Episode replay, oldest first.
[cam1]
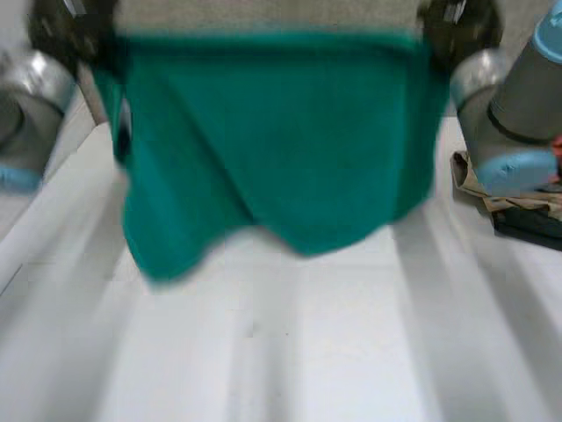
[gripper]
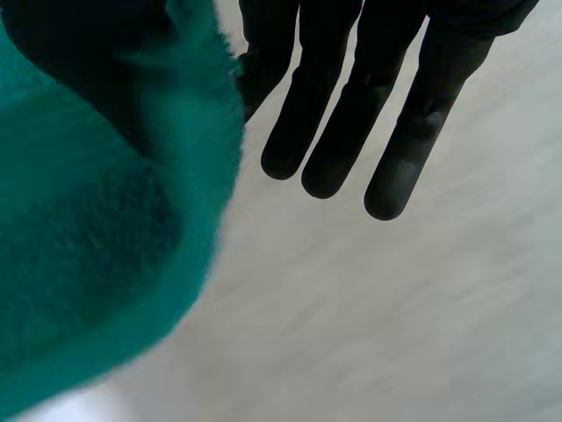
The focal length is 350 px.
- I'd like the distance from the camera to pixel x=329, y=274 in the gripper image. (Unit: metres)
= 0.512
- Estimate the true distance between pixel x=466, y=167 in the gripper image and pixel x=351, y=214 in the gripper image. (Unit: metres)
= 0.187
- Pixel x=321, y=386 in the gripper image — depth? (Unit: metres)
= 0.502
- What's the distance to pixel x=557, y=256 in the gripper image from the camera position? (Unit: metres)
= 0.506
